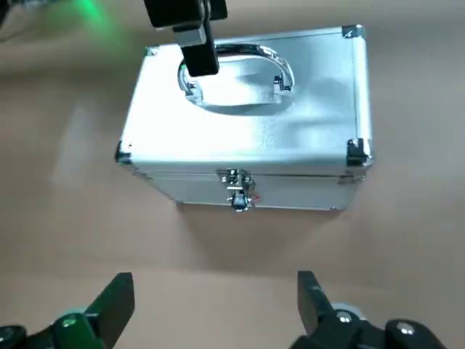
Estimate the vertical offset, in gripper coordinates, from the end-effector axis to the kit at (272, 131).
Up: 8.3cm

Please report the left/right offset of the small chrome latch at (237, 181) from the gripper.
Right: 1.3cm

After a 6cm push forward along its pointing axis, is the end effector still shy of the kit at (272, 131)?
Yes

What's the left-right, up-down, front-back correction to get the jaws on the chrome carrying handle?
Right: 5.6cm, then up: 12.8cm, then forward: 11.8cm

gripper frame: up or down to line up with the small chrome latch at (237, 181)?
Up

